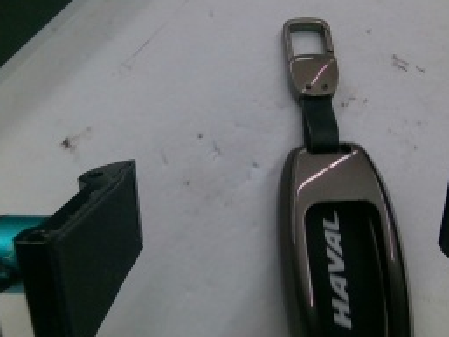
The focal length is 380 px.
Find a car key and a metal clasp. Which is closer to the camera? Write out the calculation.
Car key: at (345, 280), depth: about 12.6 cm
Metal clasp: at (313, 67), depth: about 15.9 cm
Comparison: 12.6 < 15.9
Answer: car key
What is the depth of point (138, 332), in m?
0.127
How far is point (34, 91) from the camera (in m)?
0.158
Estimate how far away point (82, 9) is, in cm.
17.5
